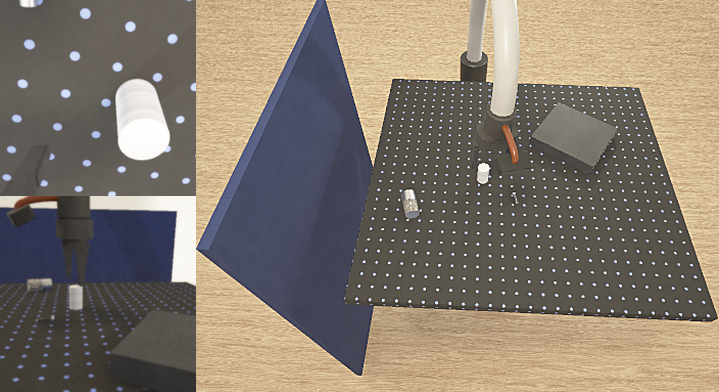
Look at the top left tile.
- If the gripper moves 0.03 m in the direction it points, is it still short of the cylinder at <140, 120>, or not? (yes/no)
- no
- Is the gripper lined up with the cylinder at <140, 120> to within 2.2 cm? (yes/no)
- yes
